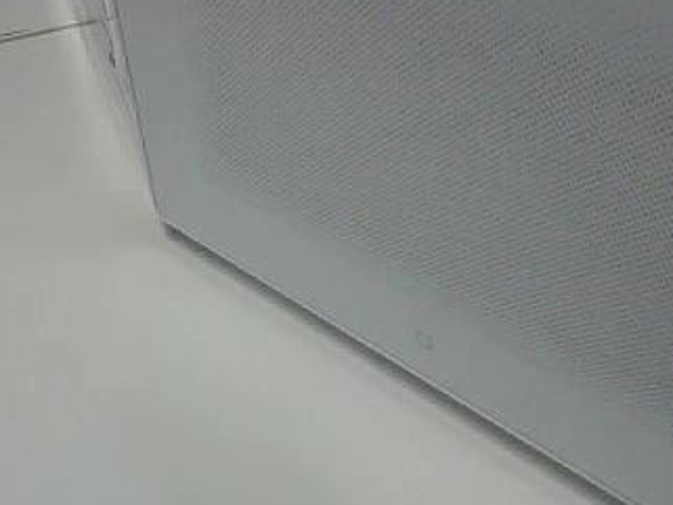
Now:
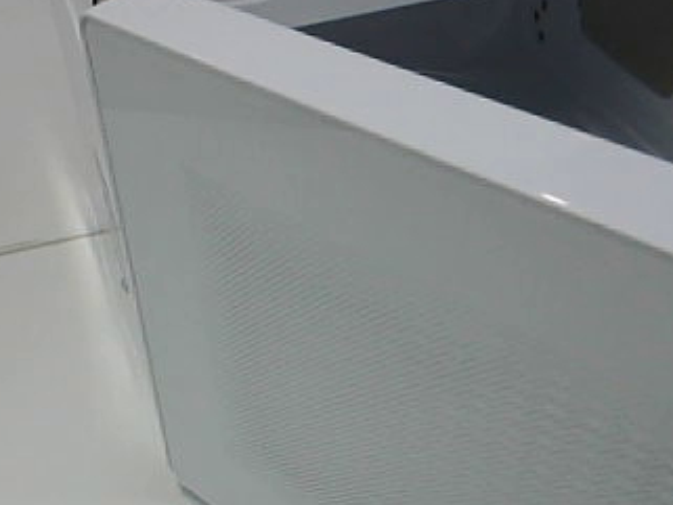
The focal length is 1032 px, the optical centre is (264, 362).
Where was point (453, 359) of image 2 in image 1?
[403, 5]
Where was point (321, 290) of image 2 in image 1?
out of view
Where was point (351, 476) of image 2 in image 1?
[318, 168]
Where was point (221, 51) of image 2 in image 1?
out of view
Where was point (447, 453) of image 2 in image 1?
[401, 114]
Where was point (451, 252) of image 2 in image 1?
out of view
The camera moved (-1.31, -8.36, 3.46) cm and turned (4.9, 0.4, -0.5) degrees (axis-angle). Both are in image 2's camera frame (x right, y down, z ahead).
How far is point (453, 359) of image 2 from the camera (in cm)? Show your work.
Match in image 1: (403, 5)
Lens distortion: small
Corrected for the turn = (403, 5) rotated by (-4.9, -0.4, 0.5) degrees = (395, 103)
Parallax in y = 103 - 359 = -256 px
Pixels from centre = 103 - 362 = -259 px
Depth = (focal length * move down - pixels from centre * move ahead) / parallax = (1032 * (-8.36) - (-259) * 3.46) / (-256) = (-8627.52 - (-896.14)) / (-256) = -7731.38 / (-256) = 30.2 cm
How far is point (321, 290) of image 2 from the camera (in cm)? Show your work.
Match in image 1: out of view, so can't triangulate
Depth by eye ~ 33.4 cm
